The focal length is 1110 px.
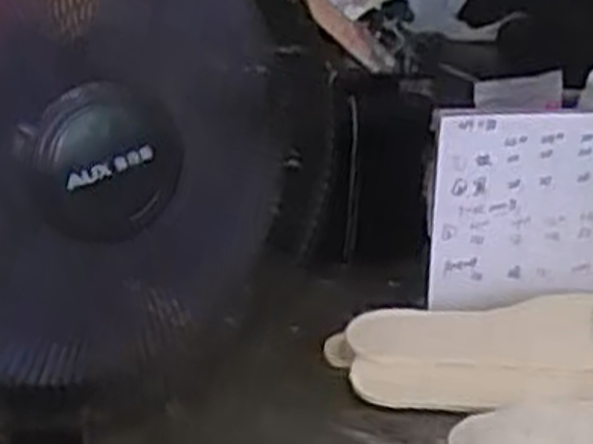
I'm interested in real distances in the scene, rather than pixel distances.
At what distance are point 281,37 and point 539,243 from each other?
705 mm

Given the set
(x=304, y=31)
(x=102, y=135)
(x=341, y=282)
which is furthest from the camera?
(x=304, y=31)

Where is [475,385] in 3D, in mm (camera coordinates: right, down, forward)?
(142, 130, 868)

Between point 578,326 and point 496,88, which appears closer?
point 578,326

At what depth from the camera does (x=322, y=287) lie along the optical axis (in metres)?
1.073

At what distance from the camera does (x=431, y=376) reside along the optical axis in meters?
0.868

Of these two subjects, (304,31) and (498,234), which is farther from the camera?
(304,31)

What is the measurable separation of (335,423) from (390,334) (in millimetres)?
121

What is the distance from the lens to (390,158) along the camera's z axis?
3.764 feet

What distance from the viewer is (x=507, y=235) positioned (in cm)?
98.1

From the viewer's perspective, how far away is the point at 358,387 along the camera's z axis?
0.874 m

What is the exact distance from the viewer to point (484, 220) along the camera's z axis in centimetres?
97.5

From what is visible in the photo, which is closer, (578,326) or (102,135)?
(102,135)

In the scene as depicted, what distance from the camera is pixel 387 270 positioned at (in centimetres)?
110.2

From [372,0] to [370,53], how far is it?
130 millimetres

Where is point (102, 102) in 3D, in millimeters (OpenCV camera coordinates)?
(-129, -79, 750)

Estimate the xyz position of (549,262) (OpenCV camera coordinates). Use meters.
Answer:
(0.229, 0.037, 0.991)

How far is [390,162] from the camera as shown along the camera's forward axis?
1.151 m

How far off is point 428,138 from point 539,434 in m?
0.381

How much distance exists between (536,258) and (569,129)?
12.0 centimetres

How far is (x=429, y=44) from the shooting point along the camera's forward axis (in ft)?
5.127

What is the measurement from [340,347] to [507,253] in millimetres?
181

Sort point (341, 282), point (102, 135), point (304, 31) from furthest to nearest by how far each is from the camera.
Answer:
point (304, 31)
point (341, 282)
point (102, 135)
